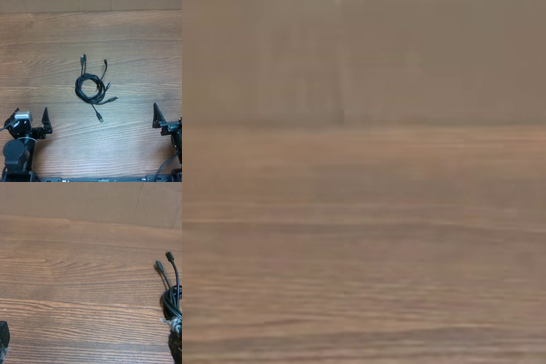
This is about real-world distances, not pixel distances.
Q1. How far is the spot at pixel (397, 123) located from the spot at pixel (422, 263)? Roughly is fine.
A1. 0.20 m

Q2. I need to know: is the spot at pixel (459, 110) nearer the camera than the spot at pixel (367, 240) is? Reply YES or NO.
A2. NO

Q3. quick q: the spot at pixel (397, 123) farther from cam than the spot at pixel (322, 362)? Reply YES or NO.
A3. YES

